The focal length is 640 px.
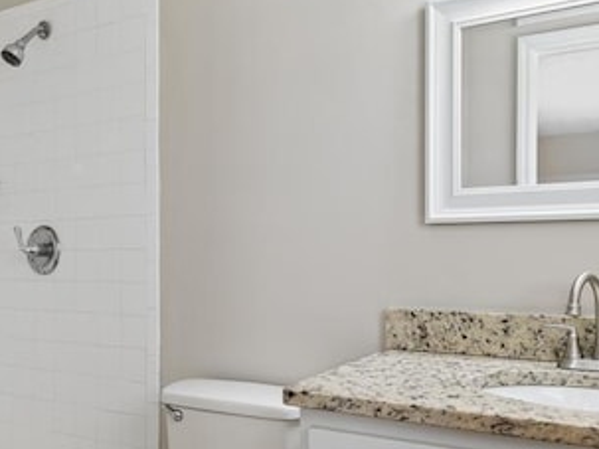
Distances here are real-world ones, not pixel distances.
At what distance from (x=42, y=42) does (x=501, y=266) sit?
5.46 feet

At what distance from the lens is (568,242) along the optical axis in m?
1.45

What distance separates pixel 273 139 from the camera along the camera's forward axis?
1.77 metres

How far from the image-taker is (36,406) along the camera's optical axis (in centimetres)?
212

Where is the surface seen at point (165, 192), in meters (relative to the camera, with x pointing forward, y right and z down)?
(1.94, -0.41, -0.09)

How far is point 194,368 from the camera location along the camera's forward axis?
6.08ft

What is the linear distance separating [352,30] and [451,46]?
0.26 metres

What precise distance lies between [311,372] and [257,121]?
0.70m

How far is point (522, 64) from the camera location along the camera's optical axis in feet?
5.03

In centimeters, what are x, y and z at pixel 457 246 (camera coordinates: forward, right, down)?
(155, 37, 5)

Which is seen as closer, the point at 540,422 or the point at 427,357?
the point at 540,422

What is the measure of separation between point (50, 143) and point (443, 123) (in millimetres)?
1312

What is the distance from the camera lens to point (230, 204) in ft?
6.01

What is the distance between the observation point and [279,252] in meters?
1.75

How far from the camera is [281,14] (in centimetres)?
179

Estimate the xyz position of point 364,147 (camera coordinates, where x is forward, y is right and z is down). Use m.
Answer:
(1.66, 0.16, -0.19)

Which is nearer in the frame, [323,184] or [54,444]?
[323,184]

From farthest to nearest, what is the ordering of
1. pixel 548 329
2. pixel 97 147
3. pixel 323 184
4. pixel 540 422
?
pixel 97 147
pixel 323 184
pixel 548 329
pixel 540 422

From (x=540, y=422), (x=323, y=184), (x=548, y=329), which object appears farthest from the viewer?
(x=323, y=184)

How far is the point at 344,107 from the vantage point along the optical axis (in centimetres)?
168

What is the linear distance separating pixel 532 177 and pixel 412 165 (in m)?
0.27

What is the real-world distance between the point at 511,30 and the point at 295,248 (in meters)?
0.72
